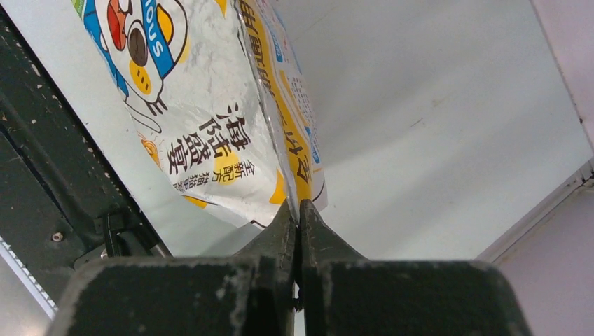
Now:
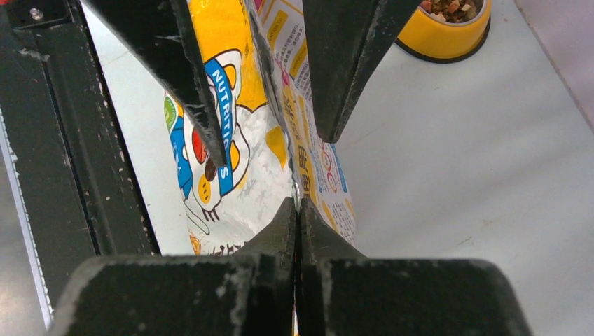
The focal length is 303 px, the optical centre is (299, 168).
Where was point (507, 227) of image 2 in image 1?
[453, 104]
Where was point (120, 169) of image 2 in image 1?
[38, 85]
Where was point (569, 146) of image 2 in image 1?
[510, 20]
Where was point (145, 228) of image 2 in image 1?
[90, 149]
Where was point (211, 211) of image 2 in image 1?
[157, 101]
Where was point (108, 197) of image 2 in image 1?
[34, 121]
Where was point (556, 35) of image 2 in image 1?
out of view
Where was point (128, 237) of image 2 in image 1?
[73, 161]
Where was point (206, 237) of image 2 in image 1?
[160, 136]
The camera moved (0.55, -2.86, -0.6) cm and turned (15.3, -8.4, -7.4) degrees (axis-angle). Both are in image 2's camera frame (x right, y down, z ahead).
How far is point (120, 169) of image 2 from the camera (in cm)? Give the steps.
Same point in image 1: (38, 85)
Lens distortion: small
With the camera's turn undone = (38, 85) rotated by (-15.3, 8.4, 7.4) degrees = (122, 146)
Parallax in y = 146 − 169 = -23 px
Pixels from centre = 146 − 168 = -22 px
Depth = (focal length × move down − pixels from centre × move ahead) / parallax = (303 × (-2.86) − (-22) × (-0.6)) / (-23) = (-866.58 − 13.2) / (-23) = -879.78 / (-23) = 38.3 cm
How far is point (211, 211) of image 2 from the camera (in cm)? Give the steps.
Same point in image 1: (157, 101)
Lens distortion: small
With the camera's turn undone = (157, 101) rotated by (-15.3, 8.4, 7.4) degrees = (215, 171)
Parallax in y = 171 − 211 = -40 px
Pixels from centre = 171 − 168 = 3 px
Depth = (focal length × move down − pixels from centre × move ahead) / parallax = (303 × (-2.86) − 3 × (-0.6)) / (-40) = (-866.58 − (-1.8)) / (-40) = -864.78 / (-40) = 21.6 cm
